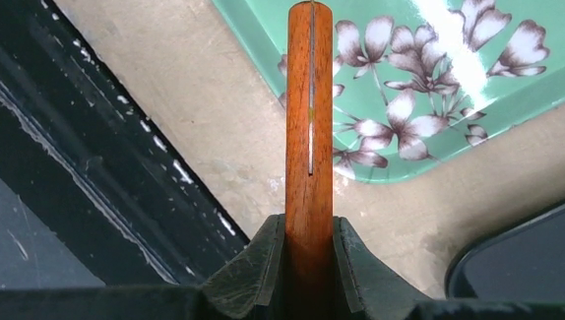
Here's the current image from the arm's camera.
What is the Euclidean distance between the surface at (294, 56) and the surface at (442, 294)? -> 22.9 cm
Please tell me the depth of the surface at (442, 294) as seen from the camera. -> 28.9 cm
Say the depth of the surface at (277, 191). -> 27.9 cm
